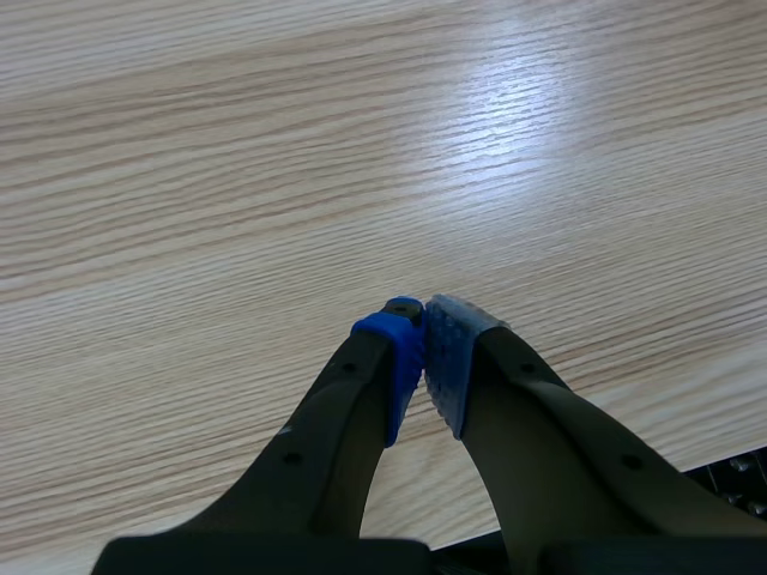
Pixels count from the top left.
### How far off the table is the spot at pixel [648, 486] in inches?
4.1 in

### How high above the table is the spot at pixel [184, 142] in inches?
0.0 in

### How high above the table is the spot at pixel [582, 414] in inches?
3.6 in

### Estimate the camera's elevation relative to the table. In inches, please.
6.6 in

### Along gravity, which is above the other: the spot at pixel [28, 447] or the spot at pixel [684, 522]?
the spot at pixel [684, 522]

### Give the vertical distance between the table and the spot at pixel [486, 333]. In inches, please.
2.7 in

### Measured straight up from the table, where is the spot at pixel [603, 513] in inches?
4.1 in

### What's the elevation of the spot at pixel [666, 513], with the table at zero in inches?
4.3 in

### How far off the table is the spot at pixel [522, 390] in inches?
3.3 in

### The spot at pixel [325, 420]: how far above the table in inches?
3.6 in

